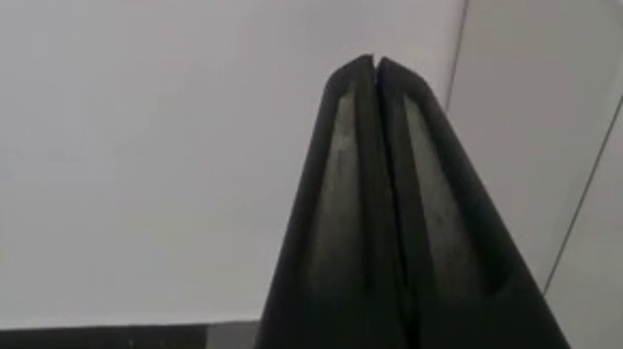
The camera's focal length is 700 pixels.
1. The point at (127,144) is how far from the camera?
About 83.7 cm.
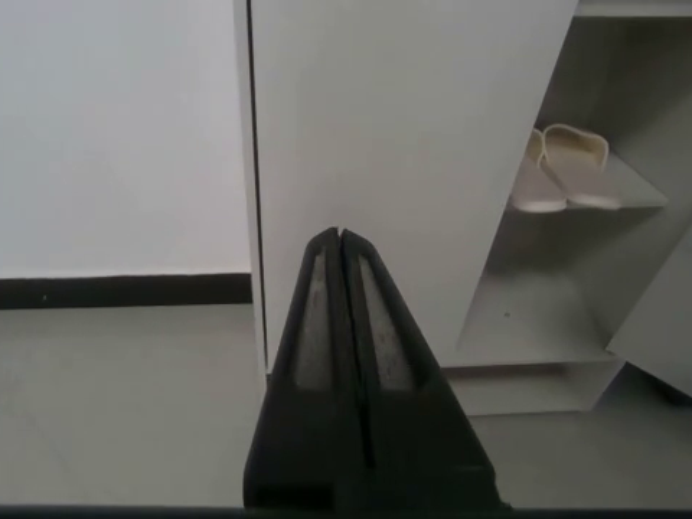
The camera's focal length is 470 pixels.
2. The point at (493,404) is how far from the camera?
About 84.4 cm.
